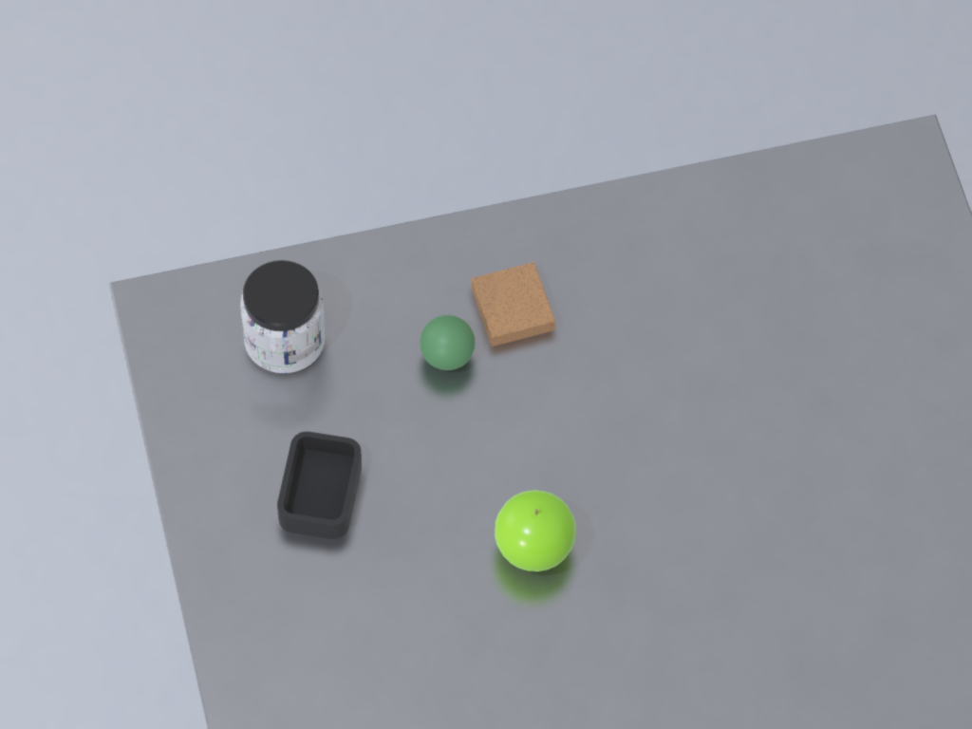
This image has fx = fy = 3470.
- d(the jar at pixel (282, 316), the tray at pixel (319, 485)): 0.2 m
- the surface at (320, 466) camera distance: 3.5 m
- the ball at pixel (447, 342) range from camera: 3.5 m
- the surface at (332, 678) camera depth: 3.4 m
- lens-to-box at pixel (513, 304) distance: 3.6 m
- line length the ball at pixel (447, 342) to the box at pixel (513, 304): 0.1 m
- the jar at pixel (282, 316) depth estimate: 3.5 m
